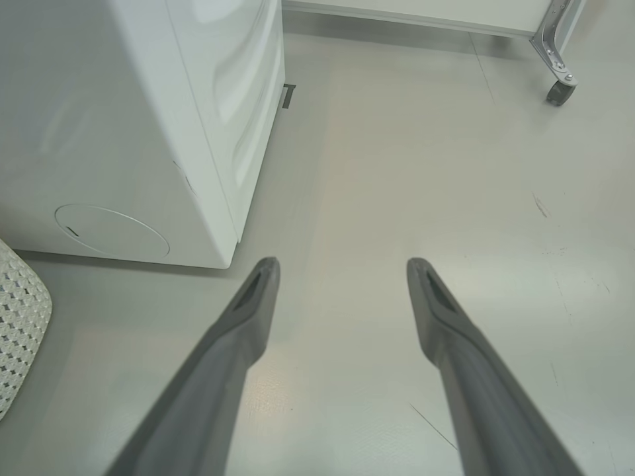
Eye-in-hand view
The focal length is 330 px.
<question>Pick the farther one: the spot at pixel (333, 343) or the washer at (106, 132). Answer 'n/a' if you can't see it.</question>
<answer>the spot at pixel (333, 343)</answer>
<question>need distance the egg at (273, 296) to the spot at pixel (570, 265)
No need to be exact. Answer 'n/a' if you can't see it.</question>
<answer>n/a</answer>
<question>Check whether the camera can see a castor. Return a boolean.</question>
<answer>true</answer>
